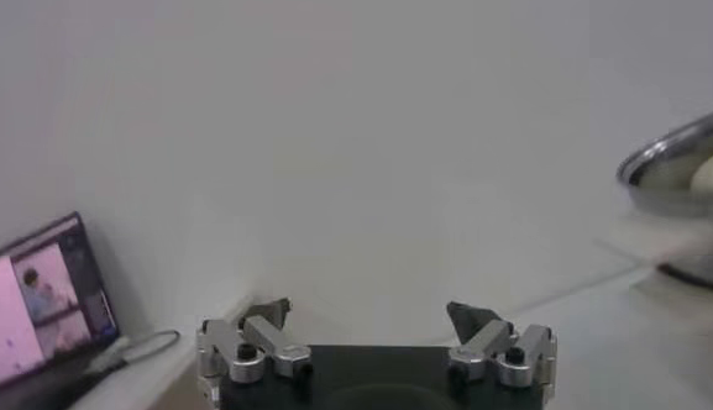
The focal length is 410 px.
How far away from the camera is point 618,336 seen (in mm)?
492

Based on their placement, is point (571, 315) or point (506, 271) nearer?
point (571, 315)

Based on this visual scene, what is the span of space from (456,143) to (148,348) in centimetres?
55.6

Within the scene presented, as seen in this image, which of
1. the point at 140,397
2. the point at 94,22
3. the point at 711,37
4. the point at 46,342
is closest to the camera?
the point at 140,397

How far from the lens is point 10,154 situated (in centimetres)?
74.9

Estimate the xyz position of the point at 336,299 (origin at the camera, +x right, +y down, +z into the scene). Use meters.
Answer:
(-0.034, 0.161, 0.694)

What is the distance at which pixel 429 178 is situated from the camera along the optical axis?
25.23 inches

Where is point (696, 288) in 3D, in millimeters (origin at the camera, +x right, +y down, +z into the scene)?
(244, 60, 290)

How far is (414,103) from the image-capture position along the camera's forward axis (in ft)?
2.057

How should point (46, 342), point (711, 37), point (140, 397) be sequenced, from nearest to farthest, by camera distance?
point (140, 397) < point (711, 37) < point (46, 342)

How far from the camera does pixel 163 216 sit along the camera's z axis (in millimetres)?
720

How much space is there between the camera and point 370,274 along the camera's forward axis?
67.8cm

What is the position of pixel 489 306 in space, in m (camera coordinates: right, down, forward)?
(0.216, 0.165, 0.656)

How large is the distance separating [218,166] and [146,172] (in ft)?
0.449

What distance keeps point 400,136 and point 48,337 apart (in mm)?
741

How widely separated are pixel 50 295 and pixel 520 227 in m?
0.838

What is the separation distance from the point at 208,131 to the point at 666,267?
639mm

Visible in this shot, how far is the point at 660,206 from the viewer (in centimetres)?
29.3

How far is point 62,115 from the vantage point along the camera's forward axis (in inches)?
28.37

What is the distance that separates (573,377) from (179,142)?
26.51 inches

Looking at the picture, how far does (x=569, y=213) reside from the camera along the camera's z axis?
0.616 metres

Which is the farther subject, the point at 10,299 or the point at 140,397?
the point at 10,299
